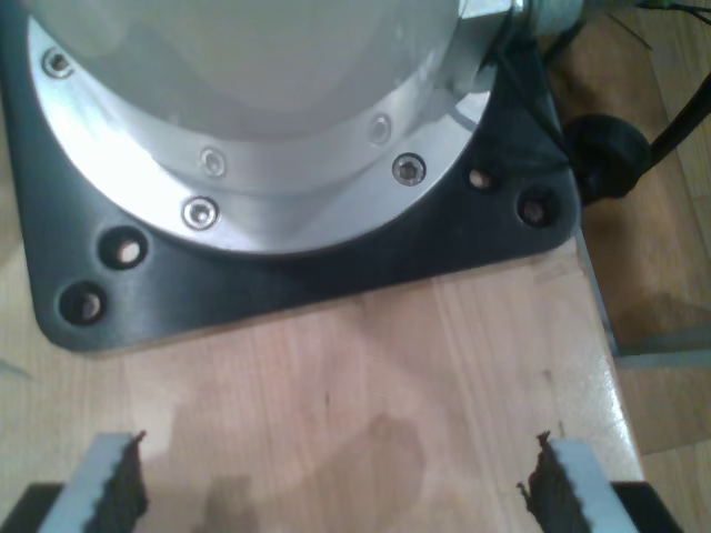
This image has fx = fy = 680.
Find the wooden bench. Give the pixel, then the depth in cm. (368,376), 18.1 centimeters
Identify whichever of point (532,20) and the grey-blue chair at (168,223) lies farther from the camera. There isn't a grey-blue chair in this view.
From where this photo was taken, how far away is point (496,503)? 17.8 centimeters
